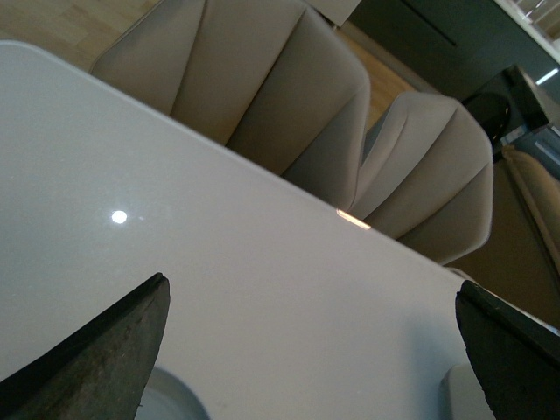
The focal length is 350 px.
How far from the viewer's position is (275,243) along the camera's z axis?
52.4cm

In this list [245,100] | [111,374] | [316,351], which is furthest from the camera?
[245,100]

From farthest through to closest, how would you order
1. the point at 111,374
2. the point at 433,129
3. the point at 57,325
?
1. the point at 433,129
2. the point at 57,325
3. the point at 111,374

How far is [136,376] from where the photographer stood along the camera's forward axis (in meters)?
0.08

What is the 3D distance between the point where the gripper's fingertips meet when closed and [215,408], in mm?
319

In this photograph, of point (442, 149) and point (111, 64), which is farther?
point (442, 149)

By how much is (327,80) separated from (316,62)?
0.119 feet

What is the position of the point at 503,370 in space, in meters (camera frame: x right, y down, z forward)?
(0.052, 0.036, 0.081)

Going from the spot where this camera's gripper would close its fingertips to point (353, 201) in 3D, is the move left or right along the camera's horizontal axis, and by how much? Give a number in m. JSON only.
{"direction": "right", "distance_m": 0.131}

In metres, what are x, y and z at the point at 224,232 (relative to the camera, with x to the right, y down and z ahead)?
(-0.077, 0.024, 0.487)

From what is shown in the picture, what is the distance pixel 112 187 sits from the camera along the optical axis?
43.2 cm

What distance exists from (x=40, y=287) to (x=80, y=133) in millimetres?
208

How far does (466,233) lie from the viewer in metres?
0.88

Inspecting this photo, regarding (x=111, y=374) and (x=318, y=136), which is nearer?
(x=111, y=374)

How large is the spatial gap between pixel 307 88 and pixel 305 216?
0.747 ft

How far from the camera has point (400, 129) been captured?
0.72 metres

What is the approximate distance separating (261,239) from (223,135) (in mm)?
267

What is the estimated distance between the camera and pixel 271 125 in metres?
0.66

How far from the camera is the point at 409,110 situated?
71.7 centimetres

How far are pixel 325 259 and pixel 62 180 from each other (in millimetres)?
381

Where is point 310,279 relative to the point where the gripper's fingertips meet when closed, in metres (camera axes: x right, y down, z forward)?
(0.037, 0.076, 0.423)

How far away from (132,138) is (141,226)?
0.14 m

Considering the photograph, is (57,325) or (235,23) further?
(235,23)

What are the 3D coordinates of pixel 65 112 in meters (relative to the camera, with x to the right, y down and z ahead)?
(-0.278, -0.133, 0.449)

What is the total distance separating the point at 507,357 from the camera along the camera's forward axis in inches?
3.13

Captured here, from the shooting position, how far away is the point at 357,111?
2.049 ft

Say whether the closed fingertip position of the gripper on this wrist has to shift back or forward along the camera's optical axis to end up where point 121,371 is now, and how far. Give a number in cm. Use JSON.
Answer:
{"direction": "back", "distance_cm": 2.6}
